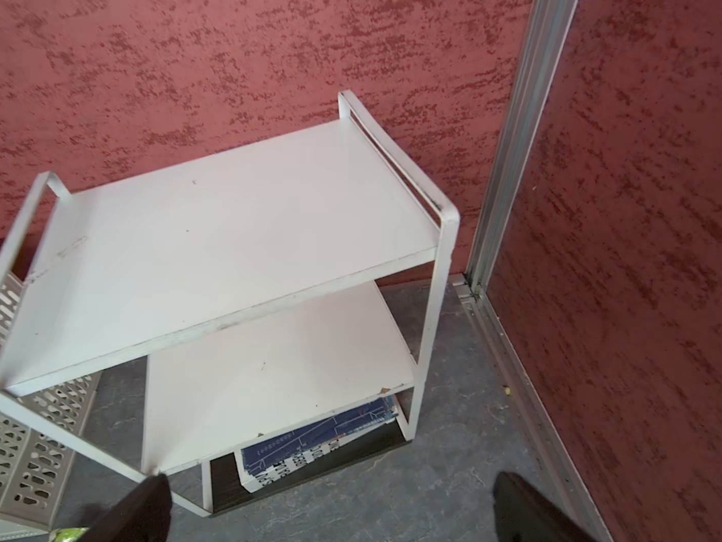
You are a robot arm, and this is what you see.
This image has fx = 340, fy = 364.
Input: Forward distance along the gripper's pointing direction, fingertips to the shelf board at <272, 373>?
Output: About 244 mm
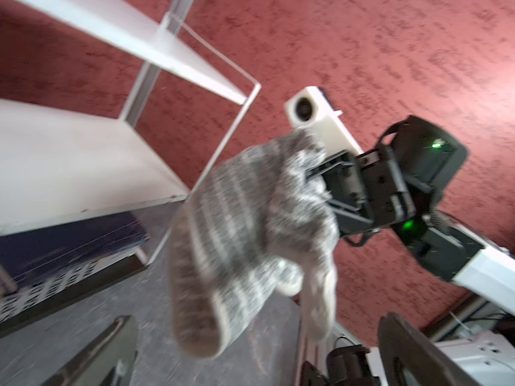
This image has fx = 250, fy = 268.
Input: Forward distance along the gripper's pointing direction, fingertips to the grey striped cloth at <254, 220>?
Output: About 72 mm
